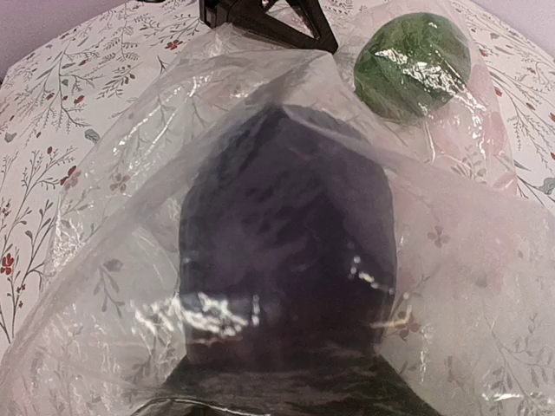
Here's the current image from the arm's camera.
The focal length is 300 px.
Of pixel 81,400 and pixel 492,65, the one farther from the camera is pixel 492,65.
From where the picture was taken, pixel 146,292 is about 13 cm away.
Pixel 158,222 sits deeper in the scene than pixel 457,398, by 5 cm.
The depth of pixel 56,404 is 10 cm.
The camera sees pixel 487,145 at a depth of 17 cm.
